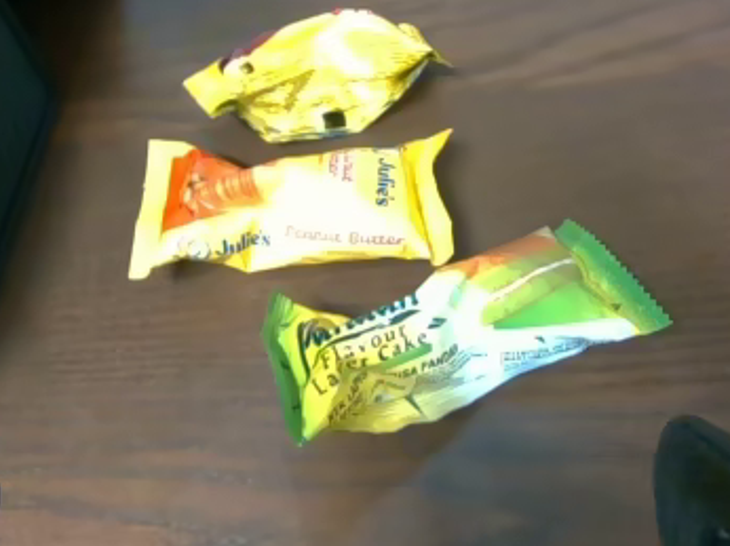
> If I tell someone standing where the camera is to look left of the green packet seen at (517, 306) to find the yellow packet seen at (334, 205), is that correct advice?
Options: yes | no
yes
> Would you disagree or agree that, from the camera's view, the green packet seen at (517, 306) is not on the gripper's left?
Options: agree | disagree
agree
